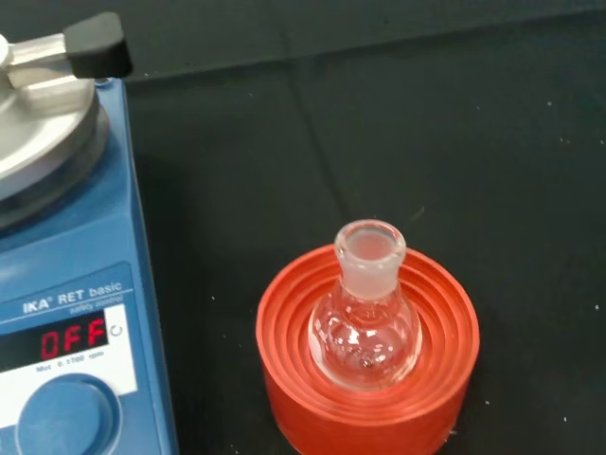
The stand at (285,380) is less than 44 centimeters from camera, true? Yes or no?
Yes.
Estimate the distance from the camera to the flask at (368,318). Report lengths in cm. Tell me briefly.
Roughly 23.0 centimeters.
What is the direct line distance between the flask at (368,318) and point (161,314)? Report lengths in cm. Answer in a sentence.
It's about 13.4 centimeters.
